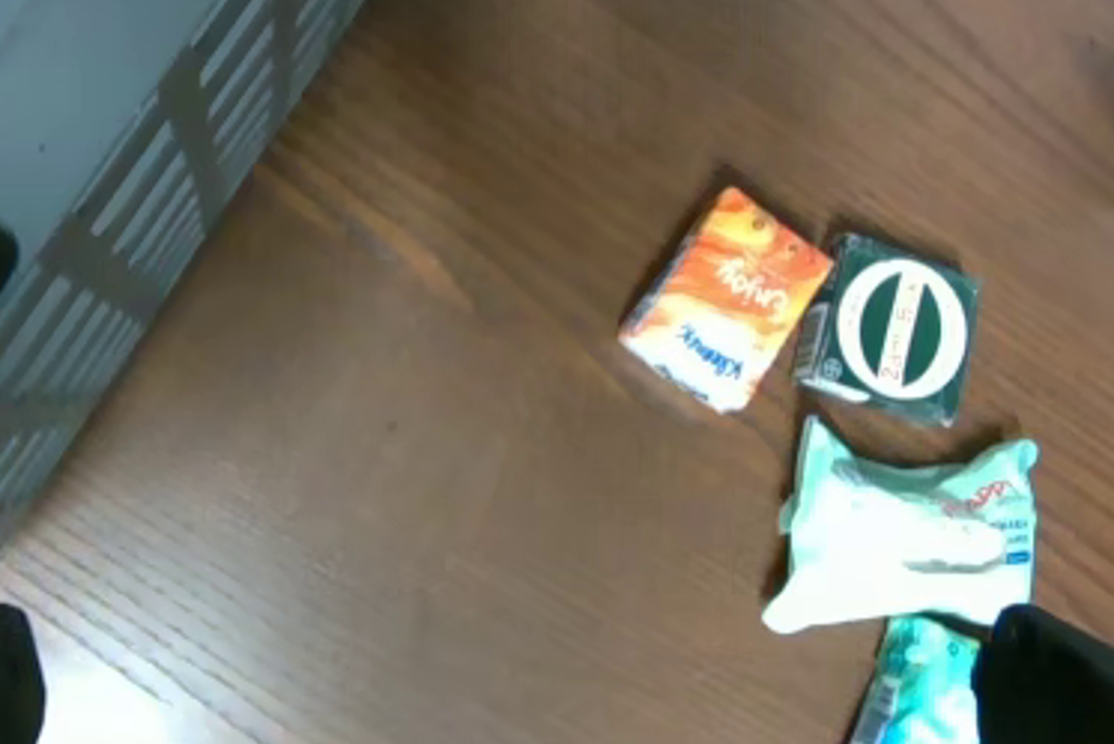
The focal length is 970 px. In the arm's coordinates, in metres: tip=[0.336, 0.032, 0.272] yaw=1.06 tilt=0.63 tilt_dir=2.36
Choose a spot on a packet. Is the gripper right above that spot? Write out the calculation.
Packet: at (915, 539)
Where the gripper would land: (355, 519)
Gap right in the picture ≈ 0.208 m
Gap up in the picture ≈ -0.006 m
Picture right, in the arm's axes = (cos(yaw), sin(yaw)) = (cos(1.06), sin(1.06)) = (0.489, 0.872)
Picture up, in the arm's axes = (-sin(yaw), cos(yaw)) = (-0.872, 0.489)
Move = gap right × picture right + gap up × picture up = 0.208 × (0.489, 0.872) + (-0.006) × (-0.872, 0.489) = (0.107, 0.178) m
New position = tip + move = (0.336, 0.032) + (0.107, 0.178) = (0.443, 0.210) m
Distance to move = √(0.107² + 0.178²) = 0.208 m
Lined up (within 0.02 m)? 0.208 ≥ 0.02, so no
